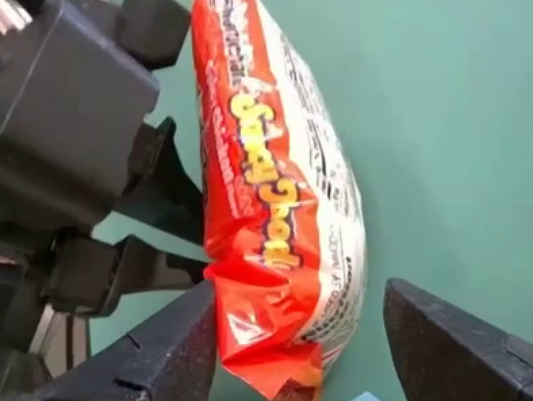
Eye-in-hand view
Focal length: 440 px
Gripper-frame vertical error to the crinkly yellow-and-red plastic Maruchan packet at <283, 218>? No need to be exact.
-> 2 cm up
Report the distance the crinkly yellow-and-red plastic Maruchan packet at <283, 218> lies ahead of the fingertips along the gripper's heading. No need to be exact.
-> 1 cm
